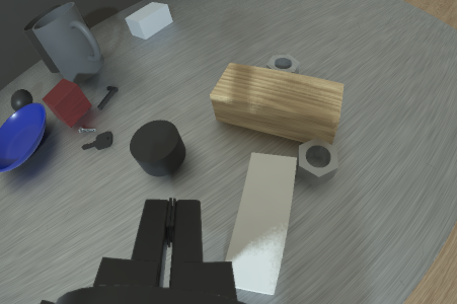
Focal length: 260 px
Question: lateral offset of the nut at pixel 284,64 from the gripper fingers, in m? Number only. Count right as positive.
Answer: 0.114

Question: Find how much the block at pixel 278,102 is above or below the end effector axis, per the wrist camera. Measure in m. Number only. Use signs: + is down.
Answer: -0.038

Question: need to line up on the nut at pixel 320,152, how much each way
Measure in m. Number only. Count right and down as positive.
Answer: 0.117, -0.002

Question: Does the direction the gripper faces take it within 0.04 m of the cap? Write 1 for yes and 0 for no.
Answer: 1

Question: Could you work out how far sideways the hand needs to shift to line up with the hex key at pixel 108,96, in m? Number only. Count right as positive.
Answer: -0.096

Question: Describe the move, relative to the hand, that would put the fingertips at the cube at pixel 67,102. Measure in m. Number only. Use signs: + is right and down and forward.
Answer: -0.143, -0.018, 0.169

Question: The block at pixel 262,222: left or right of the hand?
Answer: right

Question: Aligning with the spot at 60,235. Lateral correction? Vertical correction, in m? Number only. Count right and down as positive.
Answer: -0.118, 0.081

